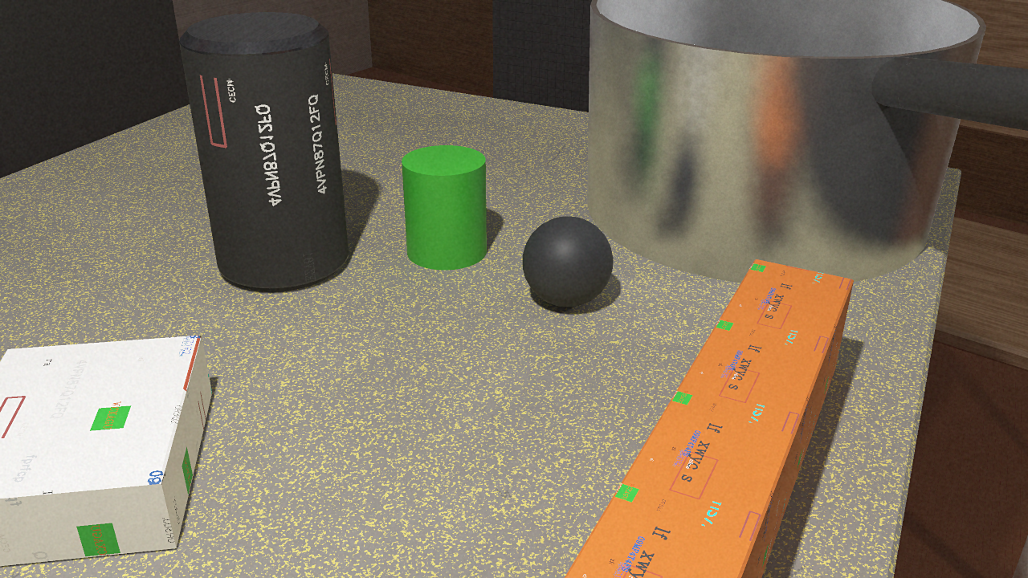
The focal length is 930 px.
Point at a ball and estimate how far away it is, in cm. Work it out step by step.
Location: (567, 261)
Edge pixels: (536, 229), (599, 293)
Size in pixels = √((599 - 536)² + (293 - 229)²) = 90 px
Real size ≈ 4.1 cm
Distance from the camera = focal length · real size / size in pixels = 930 · 4.1 / 90 = 42.4 cm
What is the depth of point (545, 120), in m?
0.69
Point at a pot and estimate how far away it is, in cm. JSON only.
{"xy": [782, 128], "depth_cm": 42.3}
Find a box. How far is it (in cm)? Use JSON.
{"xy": [99, 446], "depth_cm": 30.5}
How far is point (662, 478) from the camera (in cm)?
27.0
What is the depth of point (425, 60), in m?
3.98
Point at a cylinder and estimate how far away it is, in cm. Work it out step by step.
Location: (445, 206)
Edge pixels: (443, 145), (445, 269)
Size in pixels = √((445 - 443)² + (269 - 145)²) = 124 px
Real size ≈ 6.4 cm
Distance from the camera = focal length · real size / size in pixels = 930 · 6.4 / 124 = 48.0 cm
